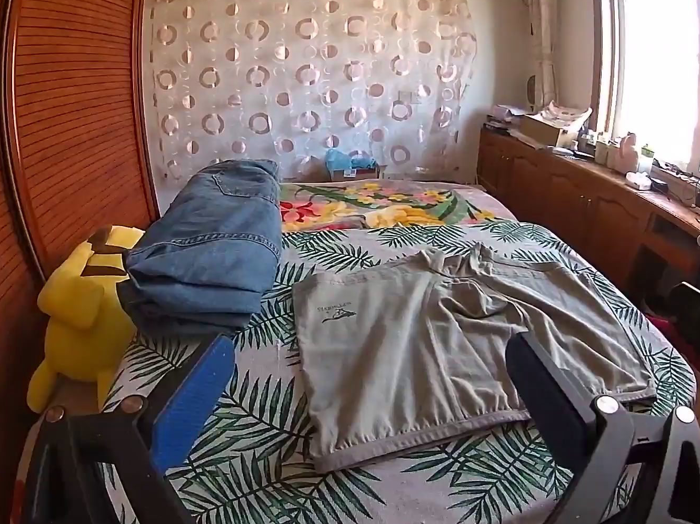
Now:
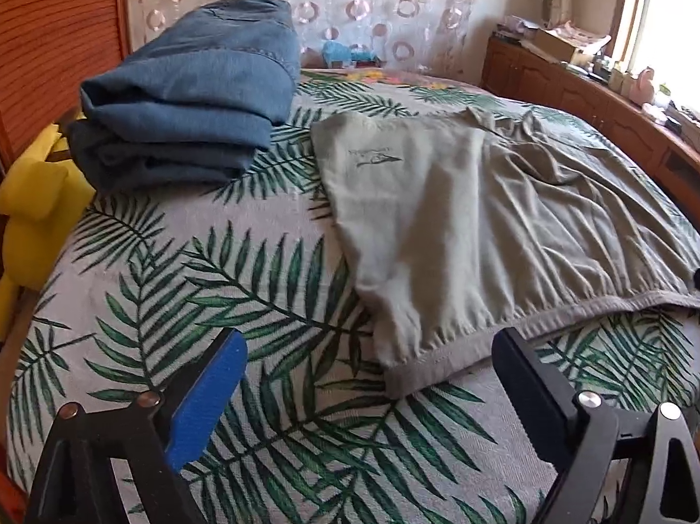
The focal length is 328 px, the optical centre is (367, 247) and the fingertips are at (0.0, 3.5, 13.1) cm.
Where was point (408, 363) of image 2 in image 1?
[325, 456]
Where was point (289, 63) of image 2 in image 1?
[271, 241]
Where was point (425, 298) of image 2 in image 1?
[345, 420]
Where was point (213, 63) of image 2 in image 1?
[216, 256]
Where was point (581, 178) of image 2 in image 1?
[511, 305]
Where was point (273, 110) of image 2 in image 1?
[260, 284]
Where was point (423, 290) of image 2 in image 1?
[345, 415]
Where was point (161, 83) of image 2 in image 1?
[183, 273]
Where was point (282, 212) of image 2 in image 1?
[269, 359]
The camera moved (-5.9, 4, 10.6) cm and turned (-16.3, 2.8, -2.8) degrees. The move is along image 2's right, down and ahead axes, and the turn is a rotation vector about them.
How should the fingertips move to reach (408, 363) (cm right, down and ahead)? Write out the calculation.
Match in image 1: (325, 456)
Lens distortion: too large to triangulate
Estimated depth ~ 11.8 cm
Right of the camera ~ 1.5 cm
Down from the camera ~ 4.4 cm
From the fingertips = (right, down, depth) - fingertips = (1.5, 4.4, 11.8) - (0.0, 3.5, 13.1) = (1.5, 0.9, -1.3) cm
Between the fingers? yes
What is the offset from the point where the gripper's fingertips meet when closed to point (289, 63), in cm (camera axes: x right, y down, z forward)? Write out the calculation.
Match in image 1: (271, 241)
Lens distortion: too large to triangulate
Estimated depth ~ 23.8 cm
Right of the camera ~ -6.6 cm
Down from the camera ~ -15.4 cm
From the fingertips = (right, down, depth) - fingertips = (-6.6, -15.4, 23.8) - (0.0, 3.5, 13.1) = (-6.6, -18.9, 10.7) cm
Between the fingers? no
